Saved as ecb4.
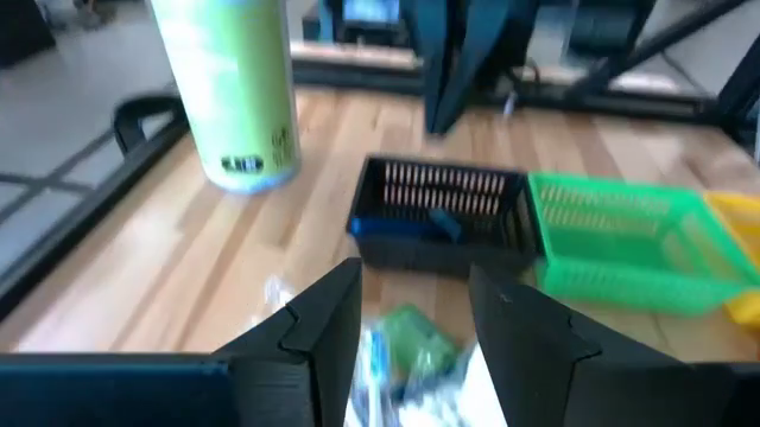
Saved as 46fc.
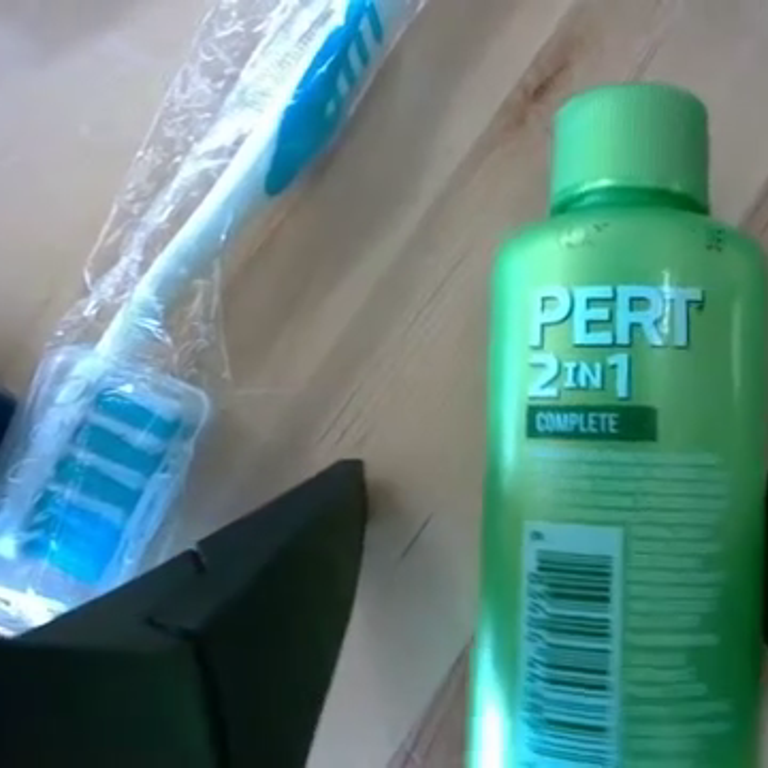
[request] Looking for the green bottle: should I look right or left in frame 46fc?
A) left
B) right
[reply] B
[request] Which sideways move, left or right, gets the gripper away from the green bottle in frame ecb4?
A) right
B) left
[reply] A
